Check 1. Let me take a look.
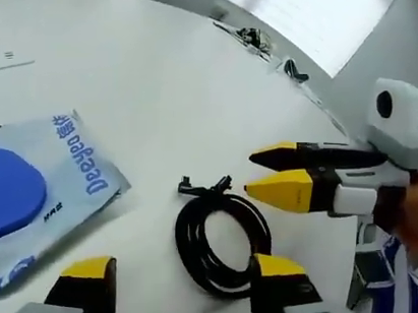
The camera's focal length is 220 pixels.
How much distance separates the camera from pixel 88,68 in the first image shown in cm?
25.0 cm.
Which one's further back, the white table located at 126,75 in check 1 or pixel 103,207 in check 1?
The white table located at 126,75 in check 1.
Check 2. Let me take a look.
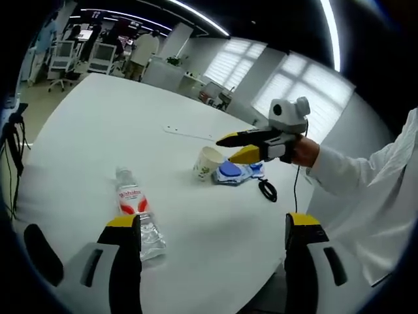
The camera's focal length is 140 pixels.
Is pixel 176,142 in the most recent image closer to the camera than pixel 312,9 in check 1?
Yes.
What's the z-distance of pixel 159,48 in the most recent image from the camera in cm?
397.6 cm.
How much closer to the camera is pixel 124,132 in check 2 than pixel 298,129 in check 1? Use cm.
19.9 cm.
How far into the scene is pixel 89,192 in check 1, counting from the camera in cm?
13.2 cm.
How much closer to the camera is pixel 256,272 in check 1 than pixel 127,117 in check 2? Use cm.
32.2 cm.
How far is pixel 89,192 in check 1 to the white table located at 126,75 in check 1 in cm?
21.5 cm.
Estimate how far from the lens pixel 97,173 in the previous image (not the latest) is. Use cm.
14.1 cm.
